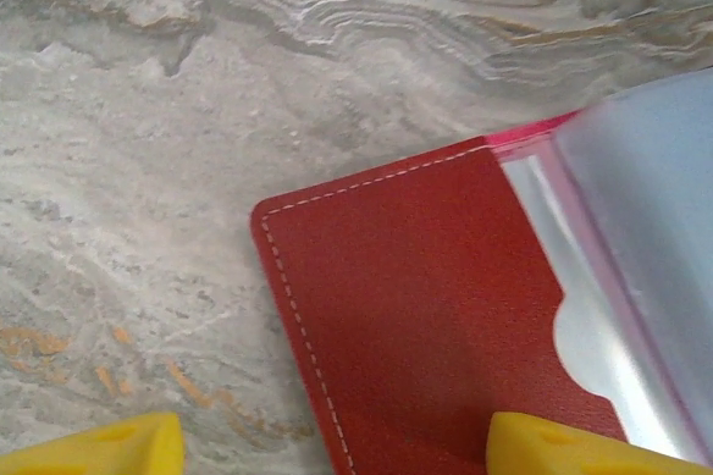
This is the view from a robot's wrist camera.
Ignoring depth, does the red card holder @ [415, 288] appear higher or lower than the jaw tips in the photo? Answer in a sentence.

In the photo, the red card holder @ [415, 288] appears higher than the jaw tips.

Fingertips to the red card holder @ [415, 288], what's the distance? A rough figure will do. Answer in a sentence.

Right now, the red card holder is 4 centimeters from the gripper tips.

